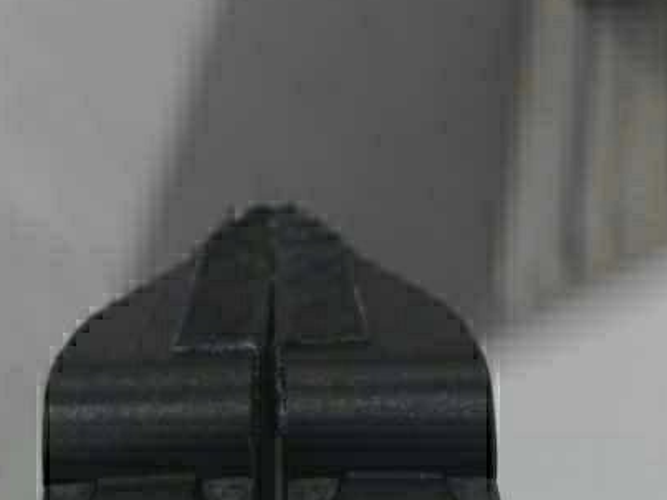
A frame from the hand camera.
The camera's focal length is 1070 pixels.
What distance separates point <259, 62> from the camera? Answer in millimetres.
=> 1125mm
Can you estimate how far point <330, 12> is from point <191, 14>? Answer in millimetres.
=> 174mm
Which of point <7, 67> and point <282, 78> is the camera farther from?
=> Point <282, 78>
depth from camera for point <330, 12>
Answer in millimetres.
=> 1190mm
Estimate depth: point <259, 65>. Answer in millimetres.
=> 1123mm
